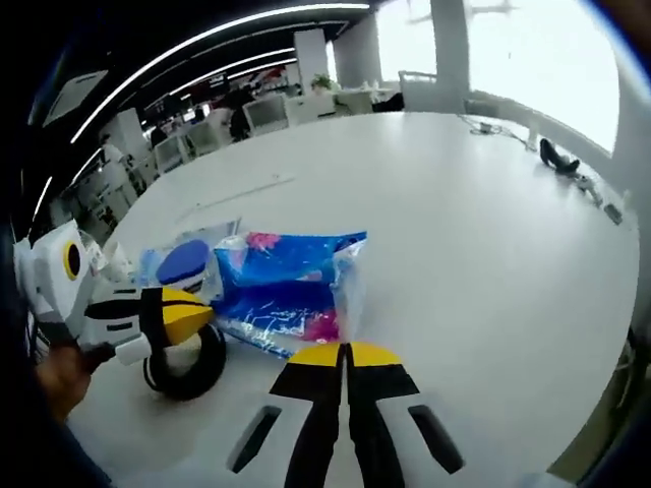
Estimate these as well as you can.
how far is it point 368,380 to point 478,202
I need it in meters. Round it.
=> 0.34 meters
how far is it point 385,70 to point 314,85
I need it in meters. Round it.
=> 1.62 meters
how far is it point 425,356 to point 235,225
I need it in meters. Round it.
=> 0.29 meters
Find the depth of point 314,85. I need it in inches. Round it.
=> 104 inches
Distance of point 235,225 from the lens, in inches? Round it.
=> 11 inches
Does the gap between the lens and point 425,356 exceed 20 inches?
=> Nope
